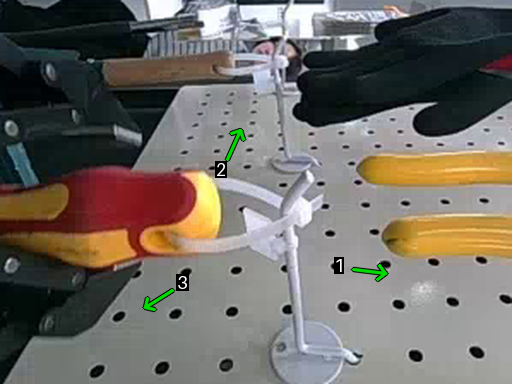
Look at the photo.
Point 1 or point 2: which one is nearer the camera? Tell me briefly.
The nearer one is point 1.
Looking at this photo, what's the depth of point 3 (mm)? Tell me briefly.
Depth: 201 mm.
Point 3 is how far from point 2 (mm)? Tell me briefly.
About 213 mm apart.
